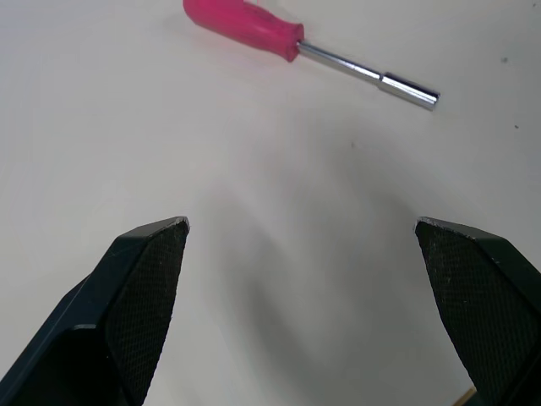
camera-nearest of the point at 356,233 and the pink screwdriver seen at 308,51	point at 356,233
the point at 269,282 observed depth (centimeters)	15
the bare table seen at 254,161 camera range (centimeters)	17
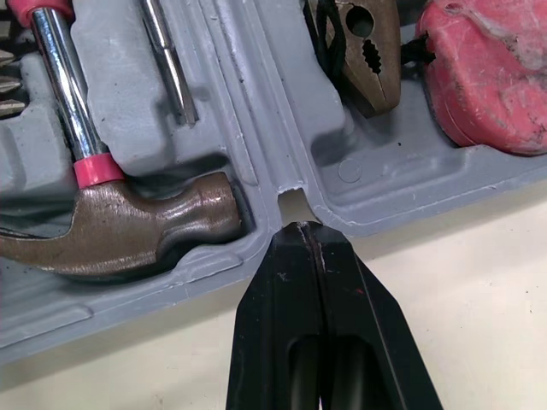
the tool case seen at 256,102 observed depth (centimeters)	9
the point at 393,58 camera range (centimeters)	10
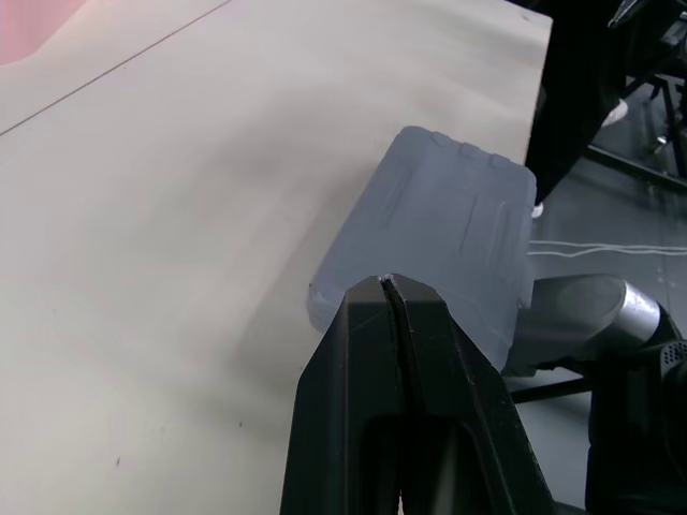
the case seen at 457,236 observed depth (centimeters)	28
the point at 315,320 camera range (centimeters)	25
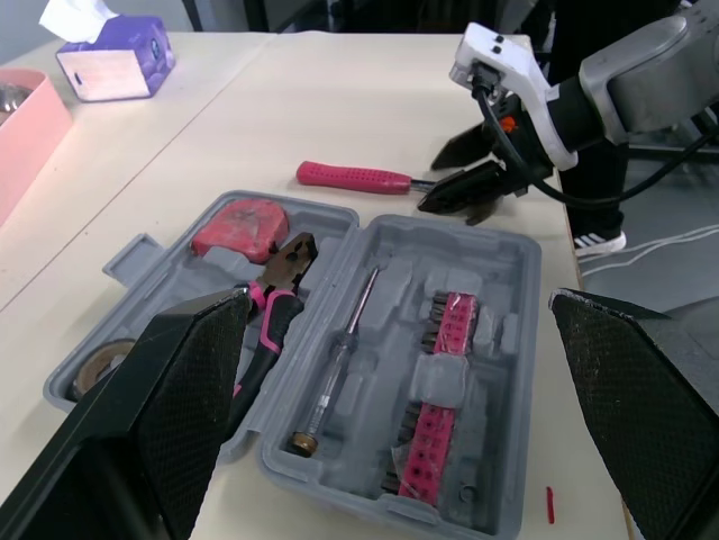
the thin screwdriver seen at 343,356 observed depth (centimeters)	25
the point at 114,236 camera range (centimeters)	36
